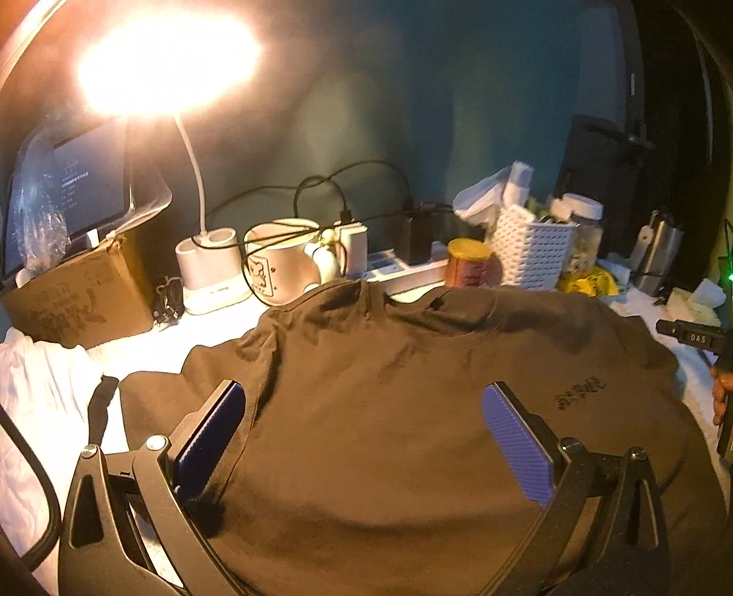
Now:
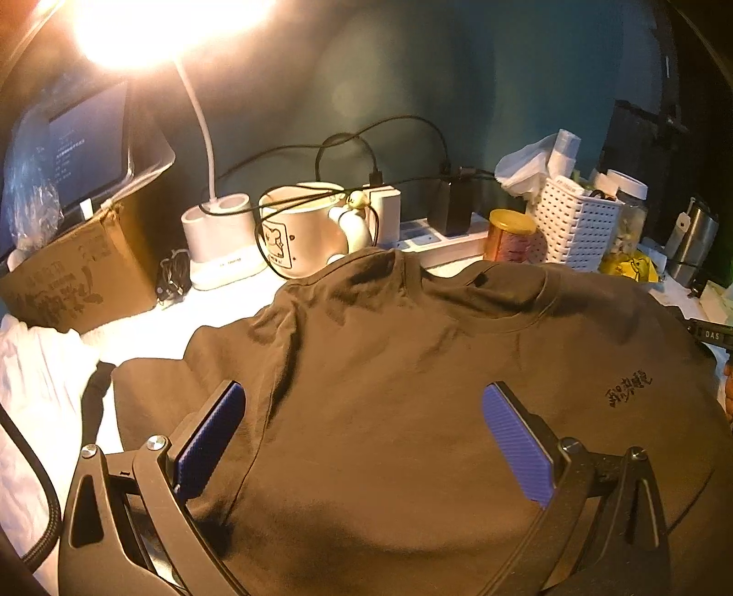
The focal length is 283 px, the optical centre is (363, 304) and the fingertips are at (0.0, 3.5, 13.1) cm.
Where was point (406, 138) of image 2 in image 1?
[372, 180]
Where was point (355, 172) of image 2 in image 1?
[328, 209]
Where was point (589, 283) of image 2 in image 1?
[539, 301]
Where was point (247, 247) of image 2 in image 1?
[234, 277]
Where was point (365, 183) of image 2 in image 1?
[336, 220]
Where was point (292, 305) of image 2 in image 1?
[273, 328]
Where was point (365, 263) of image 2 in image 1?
[335, 292]
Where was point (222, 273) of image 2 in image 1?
[212, 300]
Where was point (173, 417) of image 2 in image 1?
[175, 419]
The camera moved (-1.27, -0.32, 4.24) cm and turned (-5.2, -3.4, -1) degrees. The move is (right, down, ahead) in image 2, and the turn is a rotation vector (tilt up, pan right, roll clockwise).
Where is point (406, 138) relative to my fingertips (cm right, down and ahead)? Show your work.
Same point in image 1: (372, 180)
Lens distortion: too large to triangulate
Depth ≈ 25.7 cm
Right of the camera ≈ 4.4 cm
Down from the camera ≈ -17.4 cm
From the fingertips = (right, down, depth) - fingertips = (4.4, -17.4, 25.7) - (0.0, 3.5, 13.1) = (4.4, -20.9, 12.6) cm
If I closed now, would that point be between the fingertips? no
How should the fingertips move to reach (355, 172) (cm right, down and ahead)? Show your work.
Same point in image 1: (328, 209)
Lens distortion: small
Corrected for the turn = (328, 209) rotated by (5.2, 3.4, 1) degrees = (346, 180)
Disparity in x = 346 - 355 = -9 px, too small to triangulate
Depth ≈ 29.0 cm
Right of the camera ≈ -0.9 cm
Down from the camera ≈ -14.7 cm
From the fingertips = (right, down, depth) - fingertips = (-0.9, -14.7, 29.0) - (0.0, 3.5, 13.1) = (-0.9, -18.2, 15.9) cm
If I closed now, would that point be between the fingertips? no
